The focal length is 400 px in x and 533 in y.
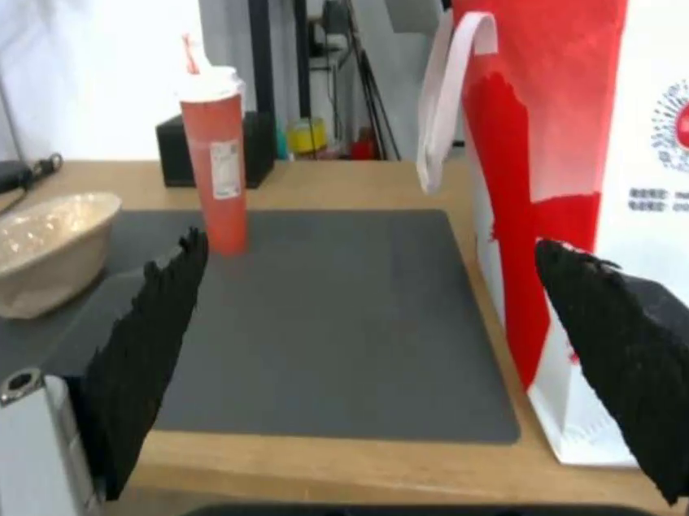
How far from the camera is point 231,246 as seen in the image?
1.858ft

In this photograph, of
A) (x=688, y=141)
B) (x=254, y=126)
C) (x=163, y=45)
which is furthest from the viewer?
(x=163, y=45)

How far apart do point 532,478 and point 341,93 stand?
2557 mm

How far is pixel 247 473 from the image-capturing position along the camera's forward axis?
0.316 meters

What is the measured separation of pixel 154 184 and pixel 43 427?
33.16 inches

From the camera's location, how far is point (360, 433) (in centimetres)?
33.8

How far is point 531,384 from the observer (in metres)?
0.329

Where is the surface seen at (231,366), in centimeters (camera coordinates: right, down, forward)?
(-11.5, 8.3, 40.2)

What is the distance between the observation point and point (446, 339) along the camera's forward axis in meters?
0.426

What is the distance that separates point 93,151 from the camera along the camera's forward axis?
968 millimetres

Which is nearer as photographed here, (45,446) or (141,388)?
(45,446)

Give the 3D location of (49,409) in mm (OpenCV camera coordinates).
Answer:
(-49, 19, 65)

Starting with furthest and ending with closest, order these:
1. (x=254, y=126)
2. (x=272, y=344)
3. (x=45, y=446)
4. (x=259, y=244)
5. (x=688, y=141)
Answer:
(x=254, y=126) → (x=259, y=244) → (x=272, y=344) → (x=688, y=141) → (x=45, y=446)

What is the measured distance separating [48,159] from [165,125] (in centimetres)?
36.9

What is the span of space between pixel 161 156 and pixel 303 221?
13.54 inches

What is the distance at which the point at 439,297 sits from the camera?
48.3 cm

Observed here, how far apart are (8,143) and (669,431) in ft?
4.230

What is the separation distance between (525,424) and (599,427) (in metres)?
0.059

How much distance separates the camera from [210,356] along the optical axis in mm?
415

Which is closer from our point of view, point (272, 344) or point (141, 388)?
point (141, 388)

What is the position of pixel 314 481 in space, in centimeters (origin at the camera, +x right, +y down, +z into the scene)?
(-2.4, 13.2, 31.2)

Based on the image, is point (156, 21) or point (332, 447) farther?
point (156, 21)

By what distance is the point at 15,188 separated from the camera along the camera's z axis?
2.693 feet
